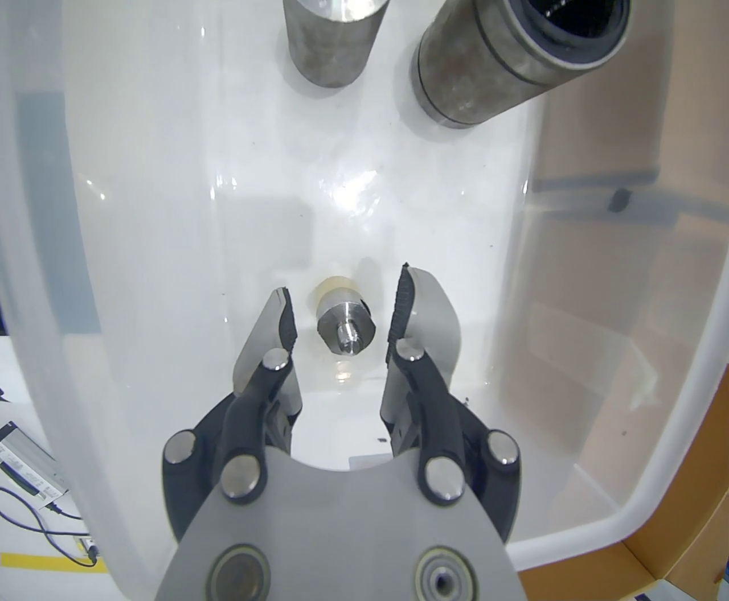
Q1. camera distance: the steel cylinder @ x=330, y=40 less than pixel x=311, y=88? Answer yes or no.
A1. Yes

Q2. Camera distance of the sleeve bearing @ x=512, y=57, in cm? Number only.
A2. 7.4

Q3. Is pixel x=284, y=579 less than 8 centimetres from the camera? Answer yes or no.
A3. Yes

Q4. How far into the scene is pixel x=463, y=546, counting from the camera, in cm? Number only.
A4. 4.7

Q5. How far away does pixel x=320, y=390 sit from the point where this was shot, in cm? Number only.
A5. 17.7

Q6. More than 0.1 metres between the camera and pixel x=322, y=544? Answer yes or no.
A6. No

